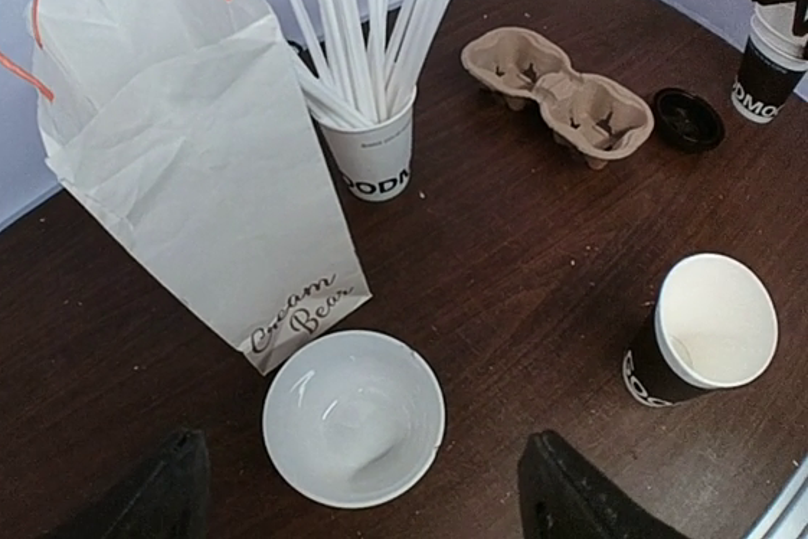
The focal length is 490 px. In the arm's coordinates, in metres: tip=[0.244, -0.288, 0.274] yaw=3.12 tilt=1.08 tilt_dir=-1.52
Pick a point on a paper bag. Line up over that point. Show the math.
Paper bag: pixel (176, 128)
Going straight down, the gripper lands at: (416, 506)
Gap right in the picture ~ -0.086 m
Gap up in the picture ~ 0.132 m
Picture right, in the arm's axes = (cos(yaw), sin(yaw)) = (cos(3.12), sin(3.12)) = (-1.000, 0.022)
Picture up, in the arm's axes = (-sin(yaw), cos(yaw)) = (-0.022, -1.000)
Move = gap right * picture right + gap up * picture up = -0.086 * (-1.000, 0.022) + 0.132 * (-0.022, -1.000) = (0.083, -0.134) m
Goal = tip + move = (0.244, -0.288) + (0.083, -0.134) = (0.327, -0.422) m
Distance to move = sqrt(0.083**2 + (-0.134)**2) = 0.158 m
Lined up already (within 0.02 m)? 0.158 >= 0.02, so no
